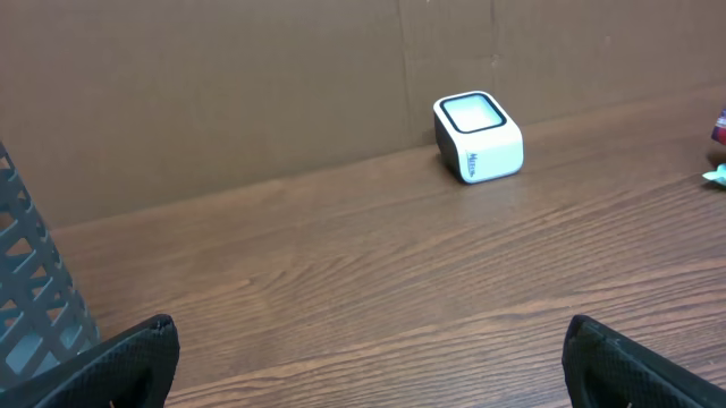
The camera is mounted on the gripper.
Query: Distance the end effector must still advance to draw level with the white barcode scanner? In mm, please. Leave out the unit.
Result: 393
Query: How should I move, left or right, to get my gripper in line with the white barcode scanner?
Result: right
